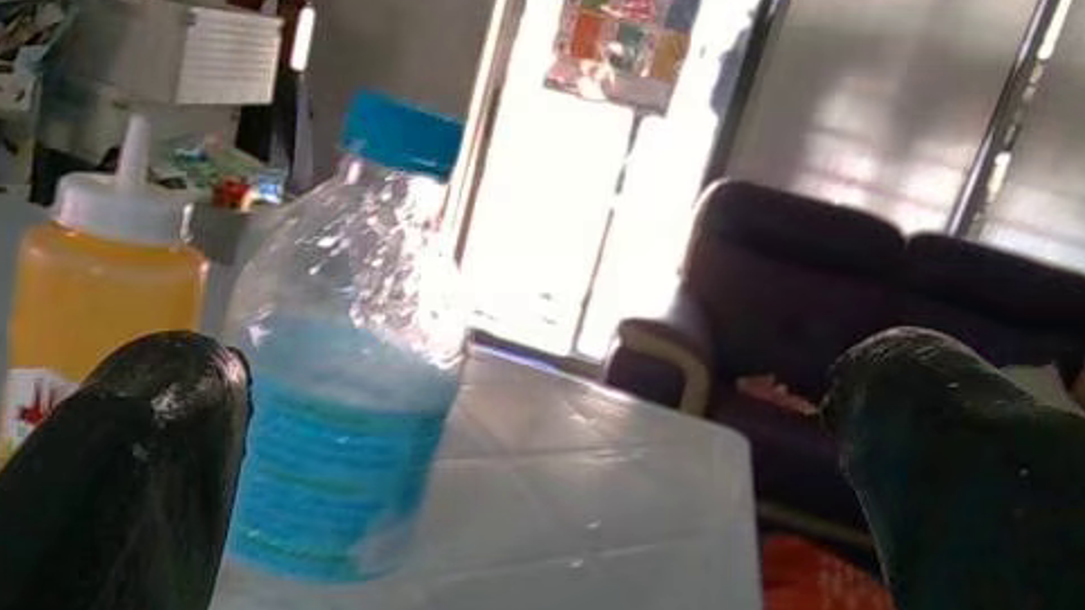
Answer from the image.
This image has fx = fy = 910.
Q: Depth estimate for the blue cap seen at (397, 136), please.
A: It's 23.2 cm away.
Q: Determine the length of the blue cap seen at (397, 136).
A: Looks like 3.0 cm.
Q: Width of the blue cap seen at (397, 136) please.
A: Something like 1.7 cm.
